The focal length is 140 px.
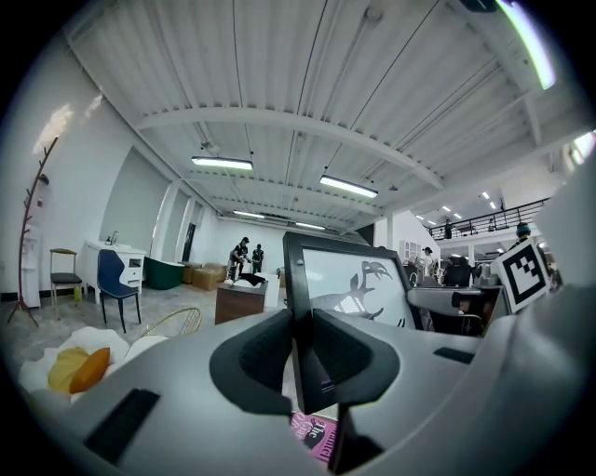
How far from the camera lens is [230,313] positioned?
3.817 ft

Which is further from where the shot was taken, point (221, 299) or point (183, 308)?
point (183, 308)

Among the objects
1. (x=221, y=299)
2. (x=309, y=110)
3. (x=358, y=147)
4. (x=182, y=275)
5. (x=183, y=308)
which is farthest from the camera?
(x=182, y=275)

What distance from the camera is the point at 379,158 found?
75.95 inches

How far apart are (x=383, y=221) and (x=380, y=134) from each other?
10.018 feet

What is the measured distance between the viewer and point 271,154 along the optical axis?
228.7 cm

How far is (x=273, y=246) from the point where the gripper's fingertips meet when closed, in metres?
5.104

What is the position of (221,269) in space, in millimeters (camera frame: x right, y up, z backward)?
(-2190, -823, -3608)

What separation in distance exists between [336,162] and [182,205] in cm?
437.9

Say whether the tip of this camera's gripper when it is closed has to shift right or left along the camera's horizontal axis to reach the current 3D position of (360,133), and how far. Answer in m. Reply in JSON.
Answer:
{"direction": "right", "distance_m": 0.833}

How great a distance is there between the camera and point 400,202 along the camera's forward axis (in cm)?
294.0

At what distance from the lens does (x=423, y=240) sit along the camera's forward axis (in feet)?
12.910

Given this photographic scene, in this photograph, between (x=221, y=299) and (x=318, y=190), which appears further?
(x=318, y=190)

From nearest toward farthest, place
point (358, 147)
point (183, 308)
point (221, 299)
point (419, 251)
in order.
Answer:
point (221, 299) < point (358, 147) < point (183, 308) < point (419, 251)

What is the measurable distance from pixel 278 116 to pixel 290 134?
1.340ft

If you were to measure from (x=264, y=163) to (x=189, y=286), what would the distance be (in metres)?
3.470

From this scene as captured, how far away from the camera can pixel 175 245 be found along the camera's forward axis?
341.7 cm

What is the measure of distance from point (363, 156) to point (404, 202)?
1745mm

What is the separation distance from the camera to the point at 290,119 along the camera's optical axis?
4.640 ft

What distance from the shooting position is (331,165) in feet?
7.826

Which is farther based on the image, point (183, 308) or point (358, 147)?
point (183, 308)

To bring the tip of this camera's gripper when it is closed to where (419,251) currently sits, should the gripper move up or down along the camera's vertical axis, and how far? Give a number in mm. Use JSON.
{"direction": "down", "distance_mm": 339}

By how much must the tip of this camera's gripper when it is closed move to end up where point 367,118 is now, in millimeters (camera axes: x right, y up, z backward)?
(830, 1557, -1206)

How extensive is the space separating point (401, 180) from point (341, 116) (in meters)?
1.793

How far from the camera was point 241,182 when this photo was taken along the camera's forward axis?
322.7 cm

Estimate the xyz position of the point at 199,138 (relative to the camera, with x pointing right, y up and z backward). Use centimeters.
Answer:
(-172.5, 177.0, -181.6)

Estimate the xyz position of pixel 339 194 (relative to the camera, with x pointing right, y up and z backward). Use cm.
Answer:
(100.6, 114.0, -338.3)
